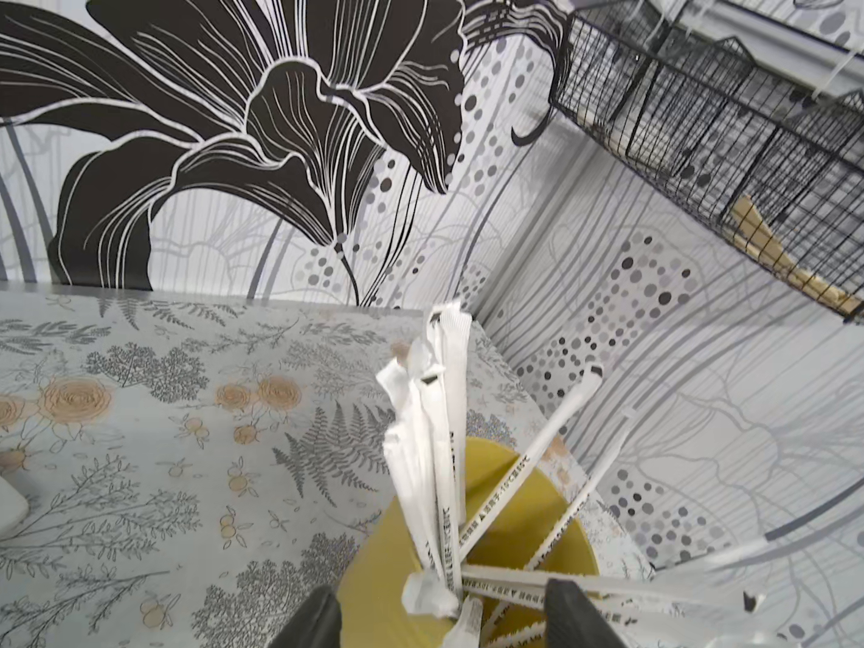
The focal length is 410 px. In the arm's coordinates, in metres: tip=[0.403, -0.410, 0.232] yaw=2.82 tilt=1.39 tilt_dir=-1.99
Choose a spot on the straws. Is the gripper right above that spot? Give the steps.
Straws: at (439, 443)
Where the gripper would land: below the image
Gap right in the image: about 0.009 m
Gap up in the image: about 0.061 m
Image right, in the arm's axes = (cos(yaw), sin(yaw)) = (cos(2.82), sin(2.82)) = (-0.949, 0.316)
Image up, in the arm's axes = (-sin(yaw), cos(yaw)) = (-0.316, -0.949)
Move = gap right * image right + gap up * image up = 0.009 * (-0.949, 0.316) + 0.061 * (-0.316, -0.949) = (-0.028, -0.055) m
New position = tip + move = (0.403, -0.410) + (-0.028, -0.055) = (0.375, -0.465) m
Length of the move = sqrt((-0.028)^2 + (-0.055)^2) = 0.062 m
Lined up (within 0.02 m)? 0.062 >= 0.02, so no
